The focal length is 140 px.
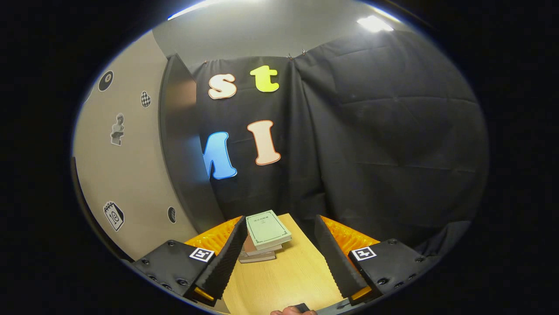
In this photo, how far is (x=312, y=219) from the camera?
2.795ft

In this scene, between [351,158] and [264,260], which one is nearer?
[264,260]

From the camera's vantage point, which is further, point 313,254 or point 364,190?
point 364,190

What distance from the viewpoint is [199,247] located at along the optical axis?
0.220 feet

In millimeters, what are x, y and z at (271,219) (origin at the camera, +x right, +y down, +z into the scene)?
(-39, 310, 604)

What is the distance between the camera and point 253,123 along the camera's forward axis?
795 mm

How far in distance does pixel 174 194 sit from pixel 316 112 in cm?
78.3

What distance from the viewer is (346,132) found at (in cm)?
61.7

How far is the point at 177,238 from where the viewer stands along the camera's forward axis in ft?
0.66

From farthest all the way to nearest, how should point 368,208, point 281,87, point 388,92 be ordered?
point 281,87, point 368,208, point 388,92

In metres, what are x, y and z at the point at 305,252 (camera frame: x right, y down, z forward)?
(0.105, 0.438, 0.469)

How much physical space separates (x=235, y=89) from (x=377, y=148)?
2.873ft

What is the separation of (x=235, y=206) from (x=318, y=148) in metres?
0.61

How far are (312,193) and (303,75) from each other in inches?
34.84

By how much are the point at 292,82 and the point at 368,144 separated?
2.252 ft

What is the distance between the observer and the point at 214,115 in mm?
701

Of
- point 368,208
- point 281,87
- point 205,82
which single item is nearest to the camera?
point 368,208

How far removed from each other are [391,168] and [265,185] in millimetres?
685

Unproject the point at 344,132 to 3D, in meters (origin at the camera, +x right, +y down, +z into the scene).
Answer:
(0.315, -0.158, 0.625)

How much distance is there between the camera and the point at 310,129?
31.51 inches

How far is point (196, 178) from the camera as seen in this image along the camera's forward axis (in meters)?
0.42

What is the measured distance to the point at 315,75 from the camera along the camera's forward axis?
70.1cm

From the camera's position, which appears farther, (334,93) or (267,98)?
(267,98)
